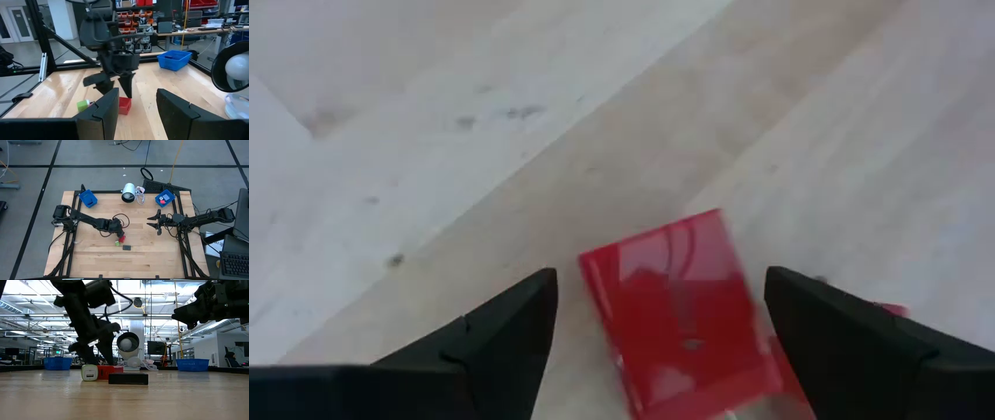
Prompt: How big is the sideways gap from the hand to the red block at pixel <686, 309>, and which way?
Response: Right 0.7 centimeters.

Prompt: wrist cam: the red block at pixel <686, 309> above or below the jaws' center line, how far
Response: Down 0.6 centimeters.

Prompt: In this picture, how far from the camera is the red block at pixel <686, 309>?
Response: 10.6 centimeters.

